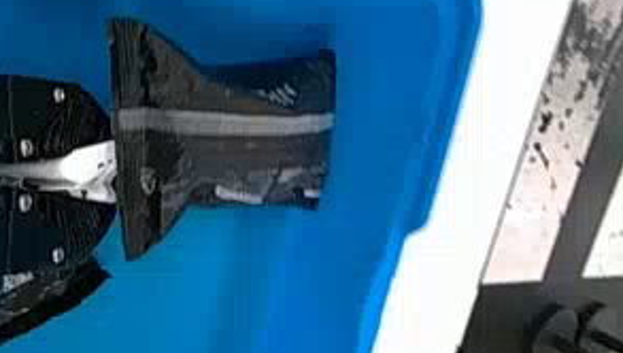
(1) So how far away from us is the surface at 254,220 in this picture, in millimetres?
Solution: About 264 mm
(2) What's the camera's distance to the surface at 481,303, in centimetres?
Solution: About 186.7 cm
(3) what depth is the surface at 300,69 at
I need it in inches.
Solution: About 9.0 in
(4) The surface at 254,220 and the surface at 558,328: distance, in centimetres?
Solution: About 231.8 cm
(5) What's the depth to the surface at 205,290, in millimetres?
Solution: About 260 mm
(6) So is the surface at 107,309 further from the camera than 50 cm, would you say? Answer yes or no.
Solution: No
